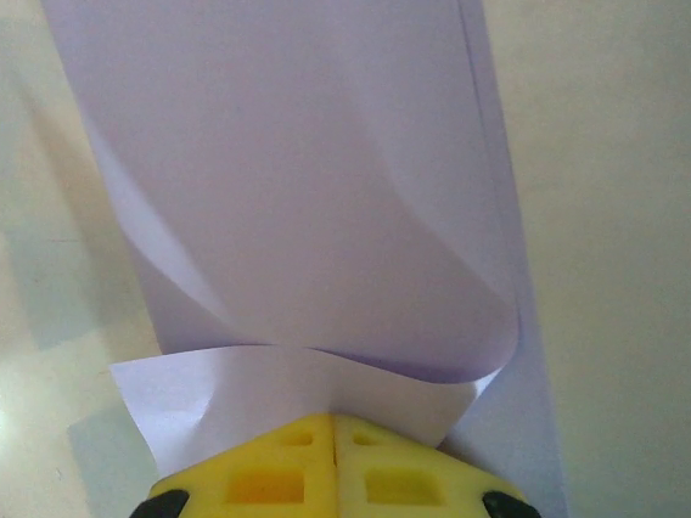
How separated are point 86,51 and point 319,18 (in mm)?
69

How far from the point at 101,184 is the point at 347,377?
0.277ft

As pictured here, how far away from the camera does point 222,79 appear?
0.084 m

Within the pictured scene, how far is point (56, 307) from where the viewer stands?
171 mm

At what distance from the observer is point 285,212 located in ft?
0.278

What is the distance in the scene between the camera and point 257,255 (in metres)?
0.093

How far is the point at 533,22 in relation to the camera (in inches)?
2.08

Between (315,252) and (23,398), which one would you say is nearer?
(315,252)

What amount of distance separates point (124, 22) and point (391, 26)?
64 millimetres

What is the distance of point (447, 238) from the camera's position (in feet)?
0.220

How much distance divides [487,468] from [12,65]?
0.158m

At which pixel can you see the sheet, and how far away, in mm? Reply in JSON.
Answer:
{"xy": [296, 195], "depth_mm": 82}

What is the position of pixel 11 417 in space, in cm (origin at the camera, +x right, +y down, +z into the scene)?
(-20.1, 9.6, 27.7)

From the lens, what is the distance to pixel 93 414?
0.182 m

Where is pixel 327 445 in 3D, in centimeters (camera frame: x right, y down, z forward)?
(-0.3, 3.0, 7.6)

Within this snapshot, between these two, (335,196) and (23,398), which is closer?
(335,196)

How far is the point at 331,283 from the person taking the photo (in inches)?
3.27
